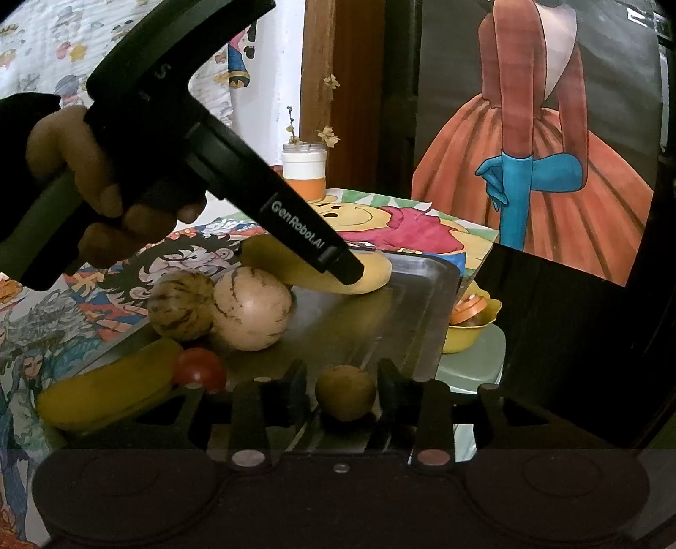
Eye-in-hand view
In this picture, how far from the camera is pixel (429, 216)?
As far as I can tell, pixel (429, 216) is 49.4 cm from the camera.

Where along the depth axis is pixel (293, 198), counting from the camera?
Pixel (293, 198) is at a depth of 11.7 cm.

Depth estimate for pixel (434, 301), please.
From the lens, pixel (434, 301) is about 22.8 cm away.

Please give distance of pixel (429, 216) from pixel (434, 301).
The distance of pixel (429, 216) from pixel (434, 301) is about 30.5 cm.

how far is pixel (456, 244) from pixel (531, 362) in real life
As the crow flies, pixel (531, 362) to pixel (456, 244) is 56.3 cm.

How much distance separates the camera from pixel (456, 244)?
As far as I can tell, pixel (456, 244) is 39.3 cm from the camera.

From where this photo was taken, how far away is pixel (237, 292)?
The distance between the lens and pixel (237, 292) is 17.5 cm.

